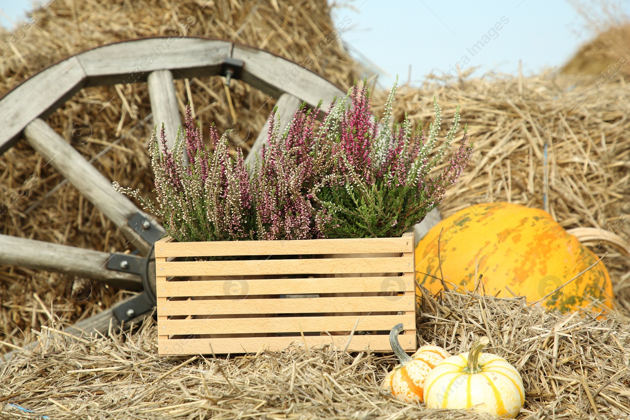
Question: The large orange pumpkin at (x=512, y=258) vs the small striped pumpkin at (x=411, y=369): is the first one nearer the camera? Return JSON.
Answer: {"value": false}

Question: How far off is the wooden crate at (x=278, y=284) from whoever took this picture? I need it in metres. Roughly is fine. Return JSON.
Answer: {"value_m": 0.85}

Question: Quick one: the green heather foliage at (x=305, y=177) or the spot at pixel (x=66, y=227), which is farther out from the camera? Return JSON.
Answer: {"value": "spot at pixel (x=66, y=227)"}

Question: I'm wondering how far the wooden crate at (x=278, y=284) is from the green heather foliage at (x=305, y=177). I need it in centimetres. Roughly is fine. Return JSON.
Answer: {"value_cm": 16}

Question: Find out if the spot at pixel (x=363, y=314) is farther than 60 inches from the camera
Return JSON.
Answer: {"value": false}

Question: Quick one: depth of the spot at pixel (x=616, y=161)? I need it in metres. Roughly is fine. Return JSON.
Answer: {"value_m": 1.40}

